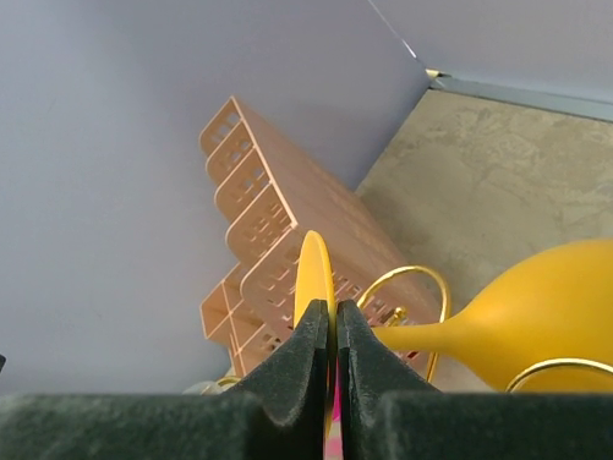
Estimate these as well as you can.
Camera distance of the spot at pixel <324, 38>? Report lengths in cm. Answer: 76.7 centimeters
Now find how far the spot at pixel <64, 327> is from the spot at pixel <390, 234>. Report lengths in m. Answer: 0.524 meters
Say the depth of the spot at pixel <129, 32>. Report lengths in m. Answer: 0.655 meters
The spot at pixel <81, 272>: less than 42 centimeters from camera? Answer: no
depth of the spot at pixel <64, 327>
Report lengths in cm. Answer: 75.7 centimeters
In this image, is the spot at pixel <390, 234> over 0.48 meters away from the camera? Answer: yes
